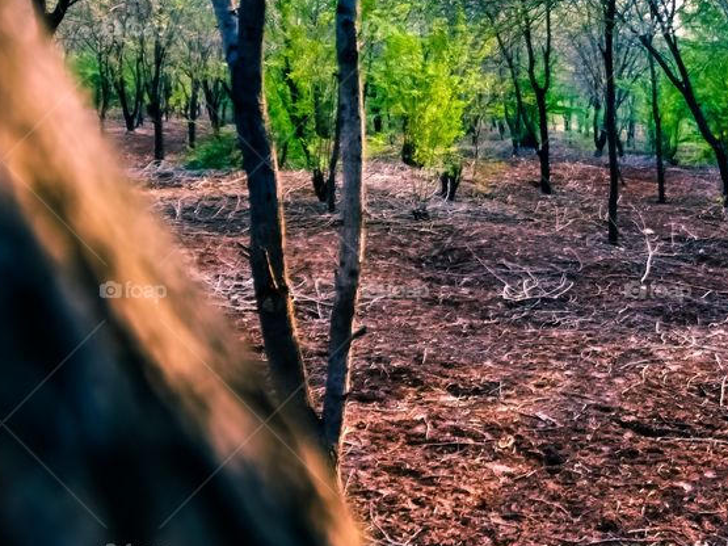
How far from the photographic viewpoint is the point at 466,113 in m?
21.2

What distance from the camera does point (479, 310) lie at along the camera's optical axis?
9.49m

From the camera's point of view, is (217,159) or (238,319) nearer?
(238,319)

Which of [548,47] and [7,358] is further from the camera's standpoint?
[548,47]

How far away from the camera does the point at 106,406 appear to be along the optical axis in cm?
31

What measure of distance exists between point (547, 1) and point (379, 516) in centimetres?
667

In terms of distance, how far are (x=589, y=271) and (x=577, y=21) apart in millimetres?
29118

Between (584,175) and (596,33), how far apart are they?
1543 cm

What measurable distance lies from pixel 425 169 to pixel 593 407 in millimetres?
11735

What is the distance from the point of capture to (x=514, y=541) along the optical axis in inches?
183

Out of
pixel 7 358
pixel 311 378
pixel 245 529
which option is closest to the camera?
pixel 7 358

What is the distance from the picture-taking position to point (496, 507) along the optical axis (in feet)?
16.5

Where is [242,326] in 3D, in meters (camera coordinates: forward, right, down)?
(8.50, -1.35, 0.59)

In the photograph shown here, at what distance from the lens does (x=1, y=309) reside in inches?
11.2

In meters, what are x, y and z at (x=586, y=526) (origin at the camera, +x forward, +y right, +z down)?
(4.78, 1.39, 1.58)

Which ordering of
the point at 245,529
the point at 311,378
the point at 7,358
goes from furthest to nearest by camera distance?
the point at 311,378 > the point at 245,529 > the point at 7,358

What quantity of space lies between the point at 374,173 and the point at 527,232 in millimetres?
7813

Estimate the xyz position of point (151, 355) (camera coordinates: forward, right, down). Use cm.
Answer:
(33, -9, 4)

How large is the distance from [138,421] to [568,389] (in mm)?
6932

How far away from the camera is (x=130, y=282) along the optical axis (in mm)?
376

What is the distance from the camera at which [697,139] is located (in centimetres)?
2869

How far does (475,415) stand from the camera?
6.40 metres
